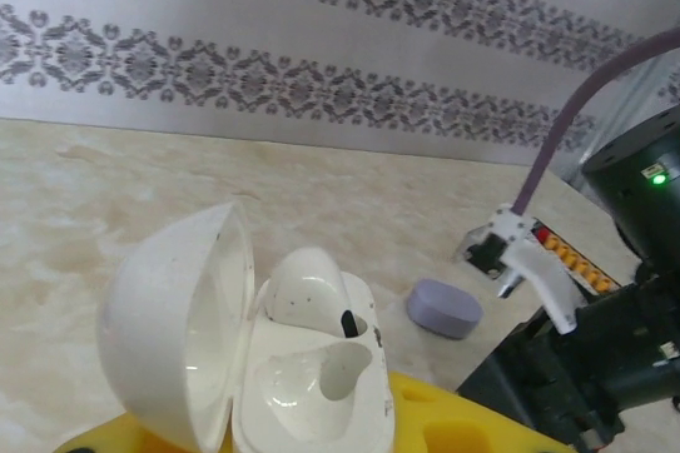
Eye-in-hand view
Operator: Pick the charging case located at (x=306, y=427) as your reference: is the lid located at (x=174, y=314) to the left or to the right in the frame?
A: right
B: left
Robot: B: left
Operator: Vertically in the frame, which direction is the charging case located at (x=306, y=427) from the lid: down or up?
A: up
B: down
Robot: B: down
